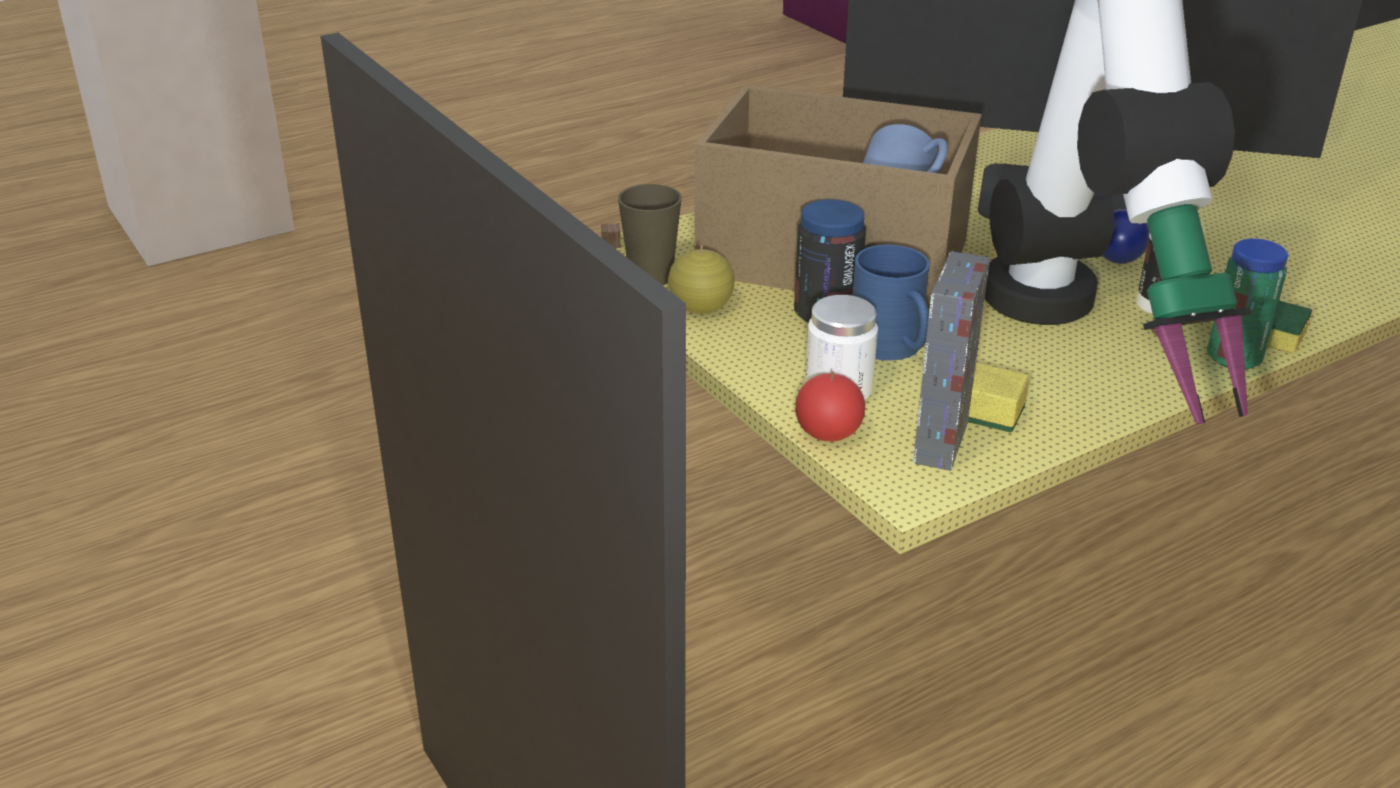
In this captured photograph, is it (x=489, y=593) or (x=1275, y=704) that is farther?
(x=1275, y=704)

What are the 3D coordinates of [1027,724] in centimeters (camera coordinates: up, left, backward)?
(-49.9, -49.5, -211.5)

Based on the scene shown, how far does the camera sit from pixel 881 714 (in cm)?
213.0

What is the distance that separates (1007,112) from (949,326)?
655mm

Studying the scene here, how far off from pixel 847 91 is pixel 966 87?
15.7 centimetres

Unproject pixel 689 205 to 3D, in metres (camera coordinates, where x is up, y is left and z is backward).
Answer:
(0.488, 0.027, -3.626)

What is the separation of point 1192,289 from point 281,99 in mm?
3503

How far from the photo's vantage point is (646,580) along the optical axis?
115.9 centimetres

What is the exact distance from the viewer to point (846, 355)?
1.423 m

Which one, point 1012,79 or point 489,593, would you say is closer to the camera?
point 489,593

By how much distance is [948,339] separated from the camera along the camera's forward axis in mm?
1294

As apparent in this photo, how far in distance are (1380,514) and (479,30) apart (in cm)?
331.8

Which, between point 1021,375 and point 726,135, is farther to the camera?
point 726,135

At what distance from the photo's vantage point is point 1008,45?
5.874 ft

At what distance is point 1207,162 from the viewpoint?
4.214ft

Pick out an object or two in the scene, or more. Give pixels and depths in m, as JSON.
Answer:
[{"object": "mug", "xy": [895, 297], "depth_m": 1.498}, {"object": "box", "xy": [950, 359], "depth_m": 1.304}]

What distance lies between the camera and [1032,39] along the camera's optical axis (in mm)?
1779

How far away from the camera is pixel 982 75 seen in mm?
1819
